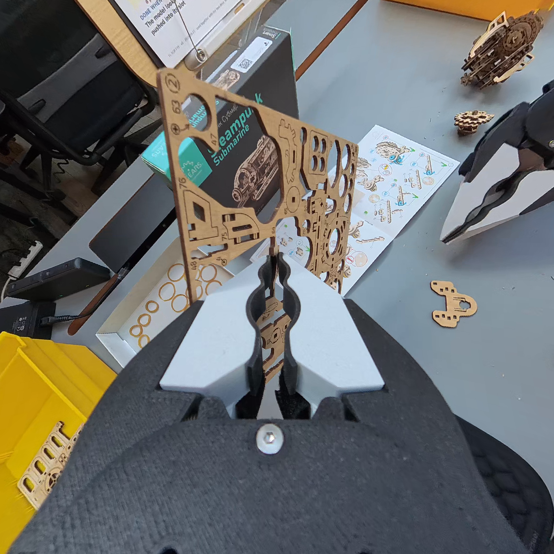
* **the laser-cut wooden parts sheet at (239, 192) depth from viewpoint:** 30.4 cm
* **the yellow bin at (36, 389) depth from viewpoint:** 32.6 cm
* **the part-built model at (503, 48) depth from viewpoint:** 33.6 cm
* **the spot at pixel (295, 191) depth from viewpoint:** 14.0 cm
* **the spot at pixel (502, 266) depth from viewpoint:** 28.6 cm
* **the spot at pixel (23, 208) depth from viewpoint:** 162.7 cm
